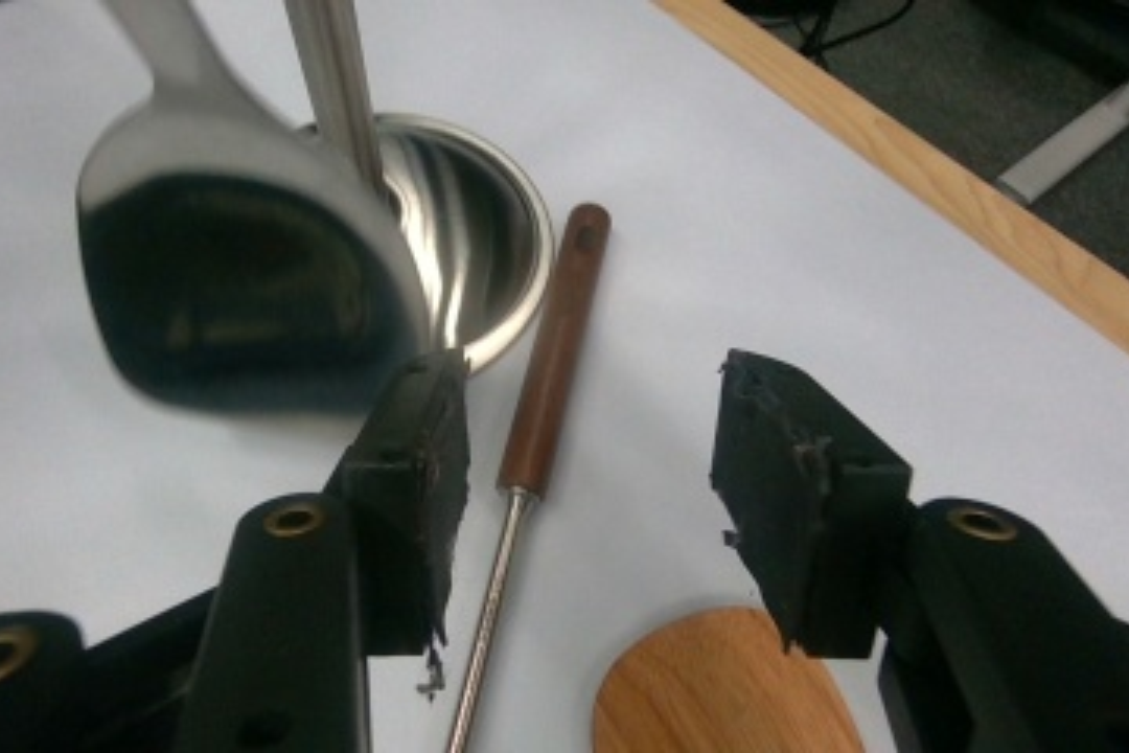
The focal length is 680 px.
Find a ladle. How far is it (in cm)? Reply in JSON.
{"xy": [553, 368], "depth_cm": 23.8}
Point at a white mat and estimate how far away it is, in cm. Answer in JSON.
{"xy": [17, 437], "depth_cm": 23.4}
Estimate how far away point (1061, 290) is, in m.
0.315
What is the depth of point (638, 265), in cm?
28.2
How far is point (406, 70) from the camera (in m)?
0.330
